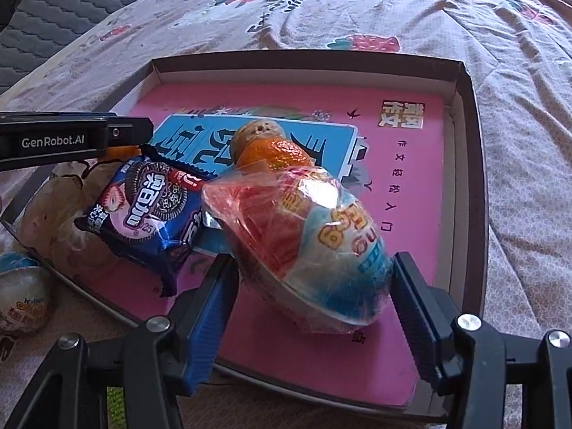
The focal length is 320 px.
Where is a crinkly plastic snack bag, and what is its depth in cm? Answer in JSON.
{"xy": [307, 246], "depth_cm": 10.2}
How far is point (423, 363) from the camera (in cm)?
7.5
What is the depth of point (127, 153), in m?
0.180
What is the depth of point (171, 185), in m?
0.155
